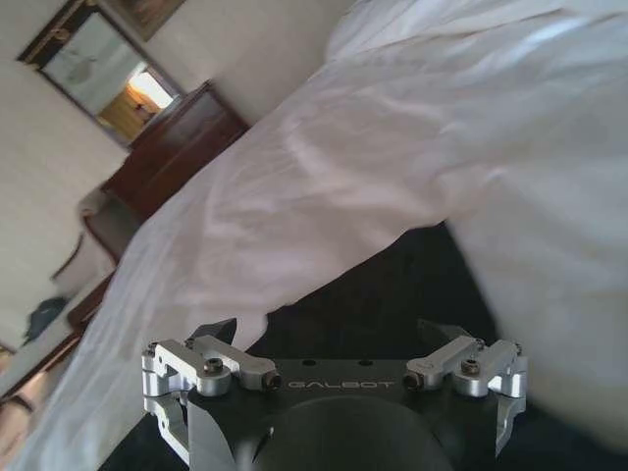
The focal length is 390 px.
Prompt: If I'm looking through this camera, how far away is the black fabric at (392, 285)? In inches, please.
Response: around 13.1in

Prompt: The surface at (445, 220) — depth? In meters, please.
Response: around 0.341m

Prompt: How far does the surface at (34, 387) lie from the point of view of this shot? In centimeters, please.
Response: around 359.7cm

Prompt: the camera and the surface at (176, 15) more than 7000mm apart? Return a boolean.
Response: false

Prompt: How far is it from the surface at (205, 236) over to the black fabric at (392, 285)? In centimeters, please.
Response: around 56.9cm

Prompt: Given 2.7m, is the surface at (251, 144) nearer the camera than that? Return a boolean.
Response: true

